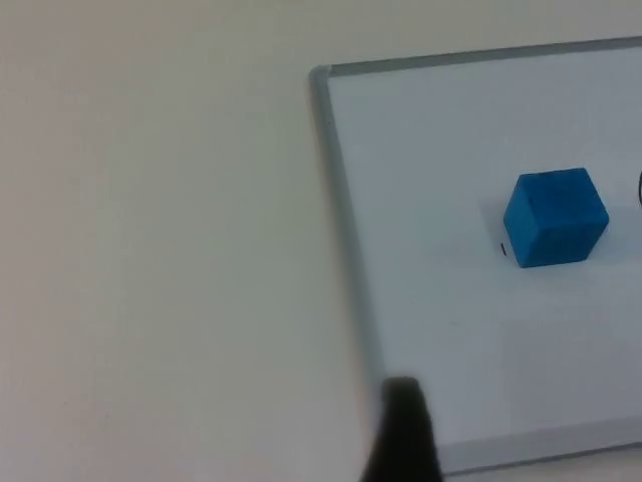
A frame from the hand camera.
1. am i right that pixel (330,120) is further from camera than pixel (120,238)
yes
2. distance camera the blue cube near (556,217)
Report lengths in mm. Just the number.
413
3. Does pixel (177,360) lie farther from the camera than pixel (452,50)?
no
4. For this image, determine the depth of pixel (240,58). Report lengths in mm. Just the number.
607
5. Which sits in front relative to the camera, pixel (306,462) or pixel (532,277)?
pixel (306,462)
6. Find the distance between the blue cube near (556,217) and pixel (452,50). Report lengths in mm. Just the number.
271
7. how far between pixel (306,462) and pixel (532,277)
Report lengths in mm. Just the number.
209
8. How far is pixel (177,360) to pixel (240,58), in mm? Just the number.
329
